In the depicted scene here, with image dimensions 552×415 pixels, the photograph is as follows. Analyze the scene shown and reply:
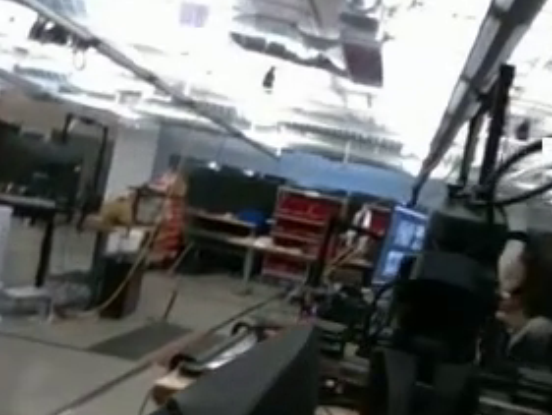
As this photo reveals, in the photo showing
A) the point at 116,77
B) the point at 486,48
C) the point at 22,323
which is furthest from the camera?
the point at 116,77

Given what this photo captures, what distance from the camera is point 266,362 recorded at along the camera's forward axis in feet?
0.29

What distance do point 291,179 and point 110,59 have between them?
6.277 feet

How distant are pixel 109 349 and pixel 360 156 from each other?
2.57m

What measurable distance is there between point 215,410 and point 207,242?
591.1cm

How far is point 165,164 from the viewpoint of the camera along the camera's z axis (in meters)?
6.11

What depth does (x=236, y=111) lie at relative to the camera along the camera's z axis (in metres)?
5.96

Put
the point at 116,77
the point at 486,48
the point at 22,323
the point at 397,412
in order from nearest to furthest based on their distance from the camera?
1. the point at 397,412
2. the point at 486,48
3. the point at 22,323
4. the point at 116,77

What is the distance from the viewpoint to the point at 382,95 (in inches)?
223.60

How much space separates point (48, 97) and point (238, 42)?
1.74m

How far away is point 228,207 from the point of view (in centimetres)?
596.8

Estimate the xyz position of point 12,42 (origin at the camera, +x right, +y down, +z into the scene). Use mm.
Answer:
(-2203, -1412, 6202)

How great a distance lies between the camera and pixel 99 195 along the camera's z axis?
235.76 inches

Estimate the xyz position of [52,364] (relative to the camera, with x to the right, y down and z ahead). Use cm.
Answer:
(-141.6, 103.1, 448.8)

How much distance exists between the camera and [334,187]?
18.836 ft

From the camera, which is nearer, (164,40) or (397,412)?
(397,412)

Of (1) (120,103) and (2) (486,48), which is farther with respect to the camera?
(1) (120,103)

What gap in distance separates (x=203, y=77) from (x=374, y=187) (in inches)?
70.98

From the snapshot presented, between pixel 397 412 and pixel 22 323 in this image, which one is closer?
pixel 397 412

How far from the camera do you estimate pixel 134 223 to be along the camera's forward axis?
235.61 inches

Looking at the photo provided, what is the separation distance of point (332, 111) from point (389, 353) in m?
5.44

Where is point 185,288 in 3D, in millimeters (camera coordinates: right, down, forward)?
(-814, 767, 6300)

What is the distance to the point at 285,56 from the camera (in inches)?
224.98
